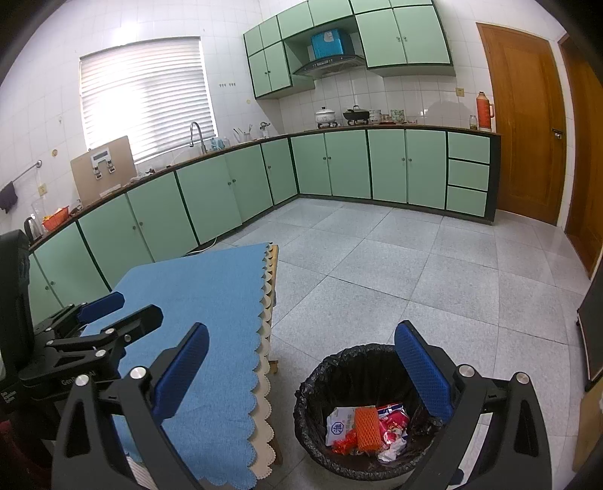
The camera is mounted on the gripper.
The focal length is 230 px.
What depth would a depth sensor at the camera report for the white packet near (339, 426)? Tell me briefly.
Maybe 0.47 meters.

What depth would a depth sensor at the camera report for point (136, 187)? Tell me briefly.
Maybe 1.29 meters.

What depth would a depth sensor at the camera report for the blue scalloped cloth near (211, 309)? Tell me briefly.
Maybe 0.43 meters.

